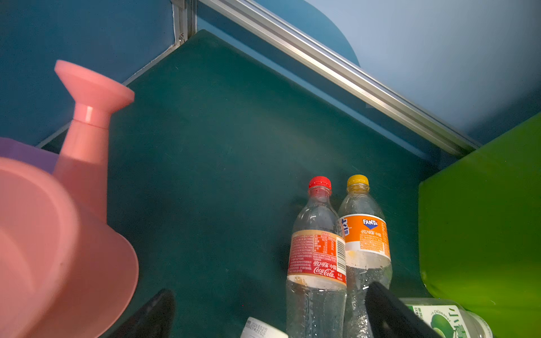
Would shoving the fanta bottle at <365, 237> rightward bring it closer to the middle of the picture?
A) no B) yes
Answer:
A
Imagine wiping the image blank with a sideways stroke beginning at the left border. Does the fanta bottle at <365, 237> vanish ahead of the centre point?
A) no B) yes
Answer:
A
